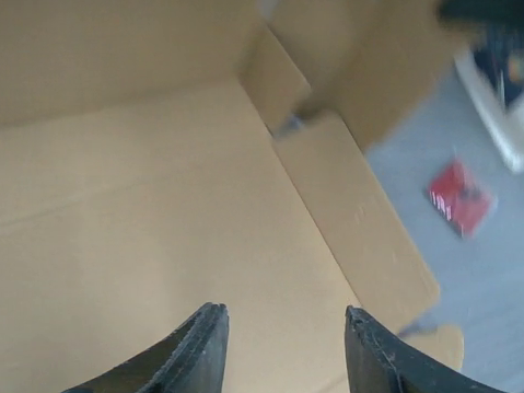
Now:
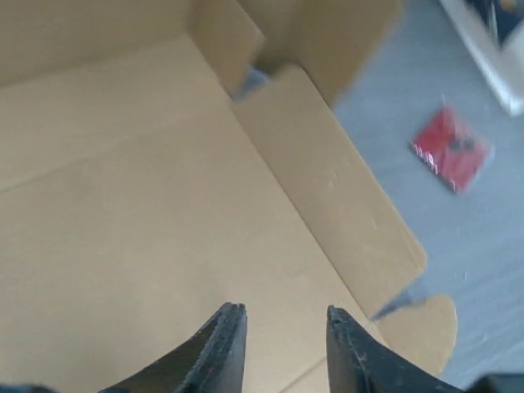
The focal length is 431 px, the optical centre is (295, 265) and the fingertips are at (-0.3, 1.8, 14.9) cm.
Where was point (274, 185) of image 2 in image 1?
[305, 216]
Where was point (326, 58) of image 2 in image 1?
[364, 112]
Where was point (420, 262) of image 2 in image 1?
[433, 293]
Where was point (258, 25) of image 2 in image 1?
[304, 74]
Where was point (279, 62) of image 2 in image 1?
[320, 109]
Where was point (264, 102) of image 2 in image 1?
[303, 143]
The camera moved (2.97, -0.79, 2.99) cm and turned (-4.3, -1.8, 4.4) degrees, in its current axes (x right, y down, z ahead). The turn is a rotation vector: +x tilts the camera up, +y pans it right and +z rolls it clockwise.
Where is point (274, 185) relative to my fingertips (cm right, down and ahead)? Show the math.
Same point in image 1: (305, 216)
Lens distortion: small
Corrected for the turn = (305, 216) rotated by (4.3, 1.8, -4.4) degrees = (314, 182)
Shift in x = 314 − 274 = 40 px
Pixels from centre = 314 − 295 = 19 px
Depth = (focal length × move right − pixels from centre × move ahead) ÷ shift = (431 × 2.97 − 19 × 2.99) ÷ 40 = (1280.07 − 56.81) ÷ 40 = 1223.26 ÷ 40 = 30.6 cm
Right of the camera = (x − centre x) × depth ÷ focal length = (274 − 295) × 30.6 ÷ 431 = -1.5 cm
Down from the camera = (y − centre y) × depth ÷ focal length = (185 − 265) × 30.6 ÷ 431 = -5.7 cm
Offset = (right, down, depth) − fingertips = (-1.5, -5.7, 30.6) − (-0.3, 1.8, 14.9) = (-1.2, -7.5, 15.7) cm
If I closed now, would that point be between the fingertips? no
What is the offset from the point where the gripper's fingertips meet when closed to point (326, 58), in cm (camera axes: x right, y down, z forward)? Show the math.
Same point in image 1: (364, 112)
Lens distortion: small
Corrected for the turn = (364, 112) rotated by (4.3, 1.8, -4.4) degrees = (367, 68)
Shift in x = 367 − 326 = 41 px
Pixels from centre = 367 − 295 = 72 px
Depth = (focal length × move right − pixels from centre × move ahead) ÷ shift = (431 × 2.97 − 72 × 2.99) ÷ 41 = (1280.07 − 215.28) ÷ 41 = 1064.79 ÷ 41 = 26.0 cm
Right of the camera = (x − centre x) × depth ÷ focal length = (326 − 295) × 26.0 ÷ 431 = 1.9 cm
Down from the camera = (y − centre y) × depth ÷ focal length = (58 − 265) × 26.0 ÷ 431 = -12.5 cm
Offset = (right, down, depth) − fingertips = (1.9, -12.5, 26.0) − (-0.3, 1.8, 14.9) = (2.2, -14.3, 11.1) cm
If I closed now, would that point be between the fingertips? no
